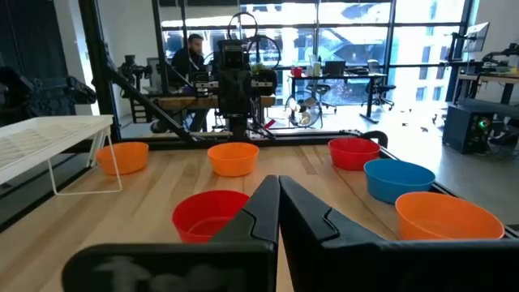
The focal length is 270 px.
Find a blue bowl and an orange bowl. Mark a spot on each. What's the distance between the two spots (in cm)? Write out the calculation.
Blue bowl: at (395, 185), depth ~ 44.2 cm
Orange bowl: at (439, 216), depth ~ 39.1 cm
Difference in the image plane ~ 5.6 cm
Depth difference = 44.2 - 39.1 = 5.1 cm
Straight-line distance = sqrt(difference in the image plane**2 + depth difference**2) = sqrt(5.6**2 + 5.1**2) = 7.6 cm
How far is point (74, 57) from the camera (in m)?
3.72
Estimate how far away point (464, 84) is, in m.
3.27
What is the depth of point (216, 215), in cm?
42.6
